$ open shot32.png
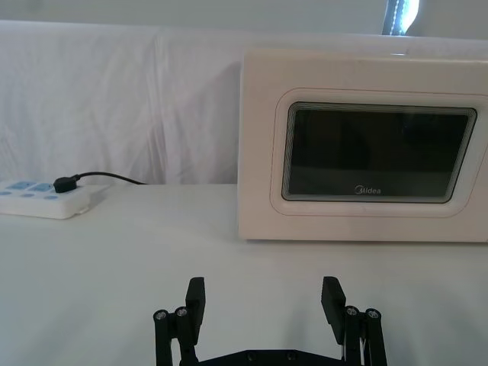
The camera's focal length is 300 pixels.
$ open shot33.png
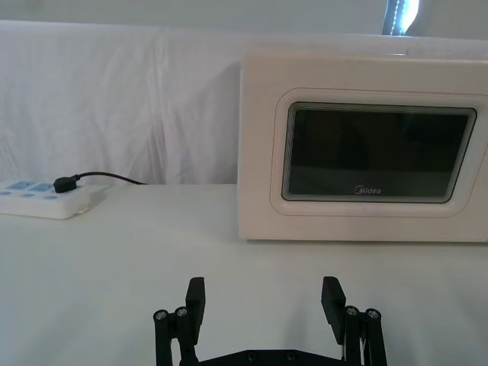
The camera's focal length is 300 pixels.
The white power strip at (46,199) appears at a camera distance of 0.462 m.
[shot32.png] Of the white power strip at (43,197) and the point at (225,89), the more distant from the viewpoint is the point at (225,89).
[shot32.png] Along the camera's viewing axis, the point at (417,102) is 0.347 m out.
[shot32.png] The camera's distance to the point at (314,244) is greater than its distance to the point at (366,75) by 0.093 m.
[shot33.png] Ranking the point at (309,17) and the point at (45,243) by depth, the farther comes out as the point at (309,17).
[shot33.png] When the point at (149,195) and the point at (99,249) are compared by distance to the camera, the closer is the point at (99,249).
